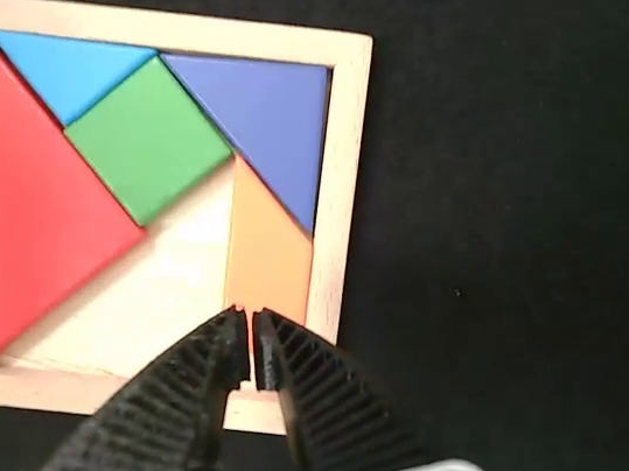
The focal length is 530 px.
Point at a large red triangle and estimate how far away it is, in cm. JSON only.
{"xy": [37, 213], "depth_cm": 16.2}
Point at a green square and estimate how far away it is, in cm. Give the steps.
Position in the image: (149, 138)
Edge pixels: (108, 92), (186, 188)
Size in the image = √((186 − 108)² + (188 − 92)²) = 124 px
Actual size ≈ 3.6 cm
Distance = focal length × actual size ÷ size in the image = 530 × 3.6 ÷ 124 = 15.4 cm
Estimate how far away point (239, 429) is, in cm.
17.2
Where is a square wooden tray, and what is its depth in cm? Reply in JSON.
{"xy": [349, 178], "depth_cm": 15.9}
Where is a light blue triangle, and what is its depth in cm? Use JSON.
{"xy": [72, 68], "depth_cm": 15.8}
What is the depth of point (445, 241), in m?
0.165
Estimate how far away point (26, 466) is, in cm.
17.6
